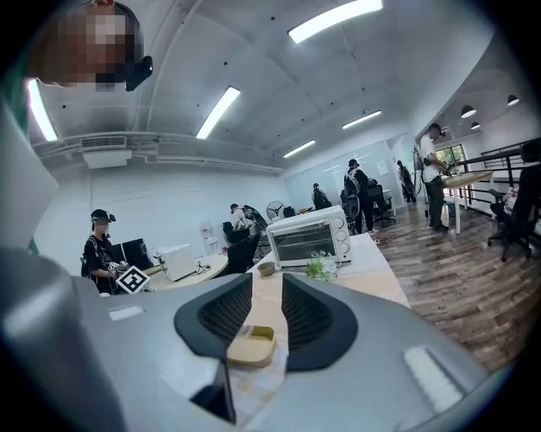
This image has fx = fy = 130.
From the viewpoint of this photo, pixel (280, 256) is 0.7 m away.
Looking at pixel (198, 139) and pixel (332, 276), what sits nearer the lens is pixel (332, 276).
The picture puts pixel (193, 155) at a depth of 3.0 m.
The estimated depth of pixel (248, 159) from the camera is 4.4 m.
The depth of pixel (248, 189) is 4.4 m.
